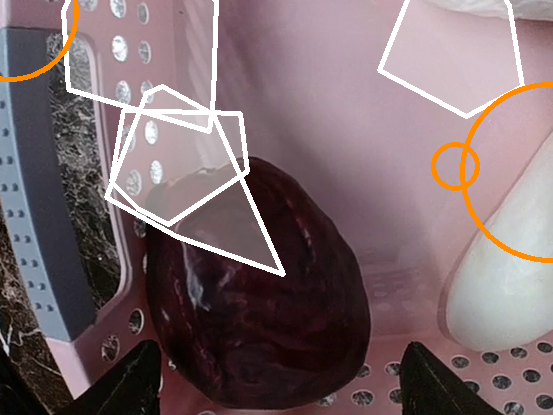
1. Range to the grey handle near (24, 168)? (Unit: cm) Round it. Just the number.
7
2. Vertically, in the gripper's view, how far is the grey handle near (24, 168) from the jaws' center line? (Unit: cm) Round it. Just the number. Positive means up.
6
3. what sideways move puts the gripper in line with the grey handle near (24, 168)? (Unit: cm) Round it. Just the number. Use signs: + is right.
-6
